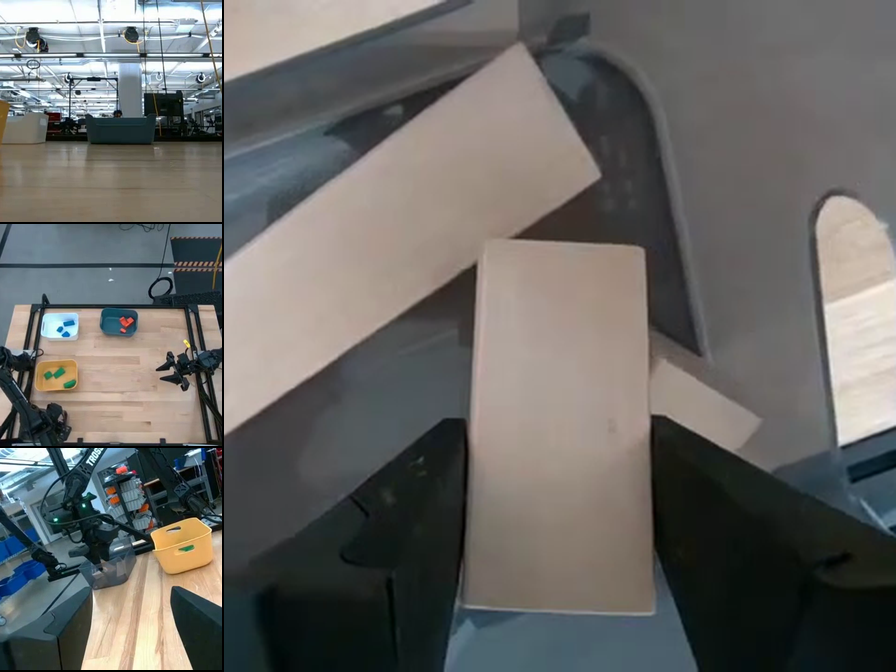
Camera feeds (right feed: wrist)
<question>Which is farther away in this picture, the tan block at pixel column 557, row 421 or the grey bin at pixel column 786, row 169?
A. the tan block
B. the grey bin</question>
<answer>B</answer>
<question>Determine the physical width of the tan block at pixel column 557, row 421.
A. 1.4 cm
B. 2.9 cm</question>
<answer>B</answer>
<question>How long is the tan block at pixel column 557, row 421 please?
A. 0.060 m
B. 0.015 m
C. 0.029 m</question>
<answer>A</answer>
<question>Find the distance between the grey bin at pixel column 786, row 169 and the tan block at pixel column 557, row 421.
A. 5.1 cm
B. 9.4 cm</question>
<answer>B</answer>
